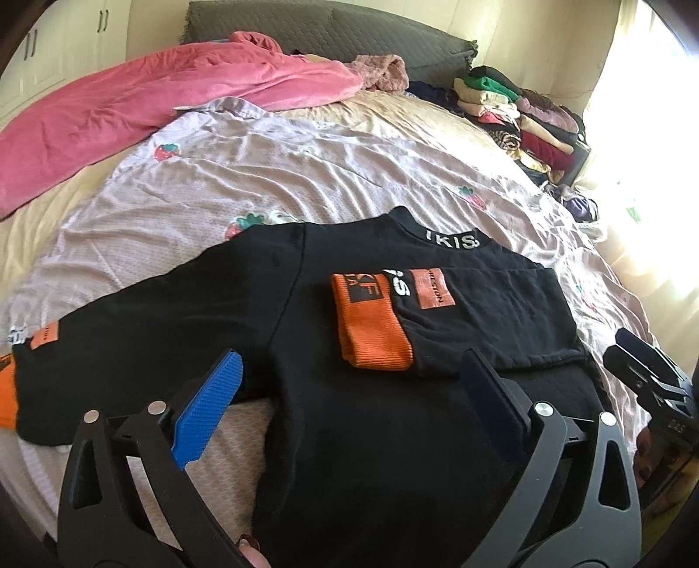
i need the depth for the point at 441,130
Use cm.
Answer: Roughly 88.2 cm from the viewpoint.
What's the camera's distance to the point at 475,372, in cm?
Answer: Approximately 9.3 cm.
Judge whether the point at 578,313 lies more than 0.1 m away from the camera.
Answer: yes
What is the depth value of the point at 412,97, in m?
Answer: 1.382 m, roughly.
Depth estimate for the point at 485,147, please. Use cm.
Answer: Maybe 92.4 cm.
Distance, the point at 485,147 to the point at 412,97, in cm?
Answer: Around 76.3 cm.
